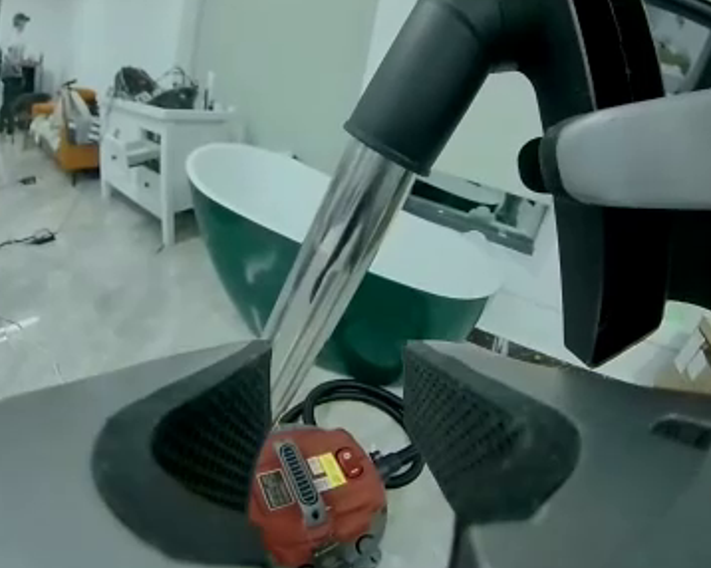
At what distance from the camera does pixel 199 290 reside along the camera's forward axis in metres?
1.366

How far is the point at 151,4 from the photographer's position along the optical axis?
1.417 m

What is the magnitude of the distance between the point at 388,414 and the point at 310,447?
627 millimetres

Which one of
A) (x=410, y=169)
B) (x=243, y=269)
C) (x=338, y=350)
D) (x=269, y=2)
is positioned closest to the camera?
(x=410, y=169)

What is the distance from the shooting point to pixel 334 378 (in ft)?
3.855

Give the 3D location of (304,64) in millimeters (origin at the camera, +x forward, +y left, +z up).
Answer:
(1371, 284, 1218)

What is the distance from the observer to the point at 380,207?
0.343 feet

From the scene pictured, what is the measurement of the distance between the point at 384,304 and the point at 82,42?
14.702ft

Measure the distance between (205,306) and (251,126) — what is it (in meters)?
1.192

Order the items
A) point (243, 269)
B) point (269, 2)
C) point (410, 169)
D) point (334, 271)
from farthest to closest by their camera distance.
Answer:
point (269, 2) > point (243, 269) > point (334, 271) > point (410, 169)

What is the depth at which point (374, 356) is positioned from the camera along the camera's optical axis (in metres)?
1.082

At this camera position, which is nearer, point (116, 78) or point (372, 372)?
point (372, 372)

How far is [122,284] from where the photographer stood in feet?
4.045

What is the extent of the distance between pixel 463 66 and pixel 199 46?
2.516 metres

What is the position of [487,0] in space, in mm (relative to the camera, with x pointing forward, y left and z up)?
(63, -44, 84)

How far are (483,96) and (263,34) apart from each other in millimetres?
1384

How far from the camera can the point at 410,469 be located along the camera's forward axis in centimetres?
86.4

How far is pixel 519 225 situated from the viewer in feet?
5.079

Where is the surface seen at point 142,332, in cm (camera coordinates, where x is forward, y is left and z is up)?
(107.7, 83.6, -23.6)

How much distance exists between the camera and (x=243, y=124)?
1605mm

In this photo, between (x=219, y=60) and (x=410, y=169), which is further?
(x=219, y=60)

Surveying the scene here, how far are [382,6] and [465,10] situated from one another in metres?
1.438

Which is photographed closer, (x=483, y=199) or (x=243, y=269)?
(x=243, y=269)
